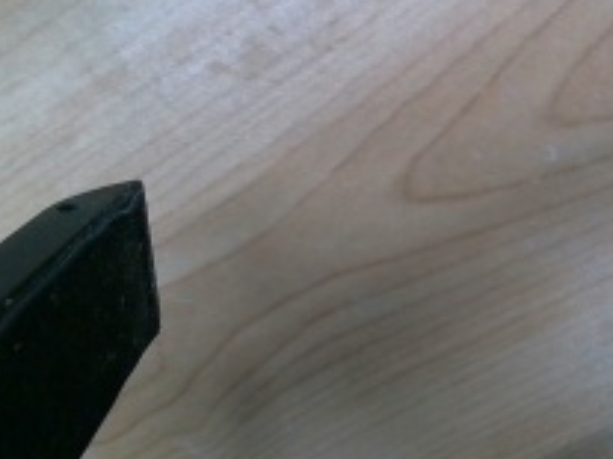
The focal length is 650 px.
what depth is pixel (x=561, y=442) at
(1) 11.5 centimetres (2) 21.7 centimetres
(1)
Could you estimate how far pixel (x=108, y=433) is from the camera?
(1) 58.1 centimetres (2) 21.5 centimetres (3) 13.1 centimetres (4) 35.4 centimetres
(3)
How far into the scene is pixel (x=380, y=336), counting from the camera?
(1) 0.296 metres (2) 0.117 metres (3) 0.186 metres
(2)
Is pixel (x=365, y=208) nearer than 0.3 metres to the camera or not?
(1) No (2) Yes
(2)
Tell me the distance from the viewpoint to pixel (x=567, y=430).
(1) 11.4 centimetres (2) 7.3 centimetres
(1)
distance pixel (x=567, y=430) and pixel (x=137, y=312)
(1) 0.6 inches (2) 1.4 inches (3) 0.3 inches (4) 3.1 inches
(4)
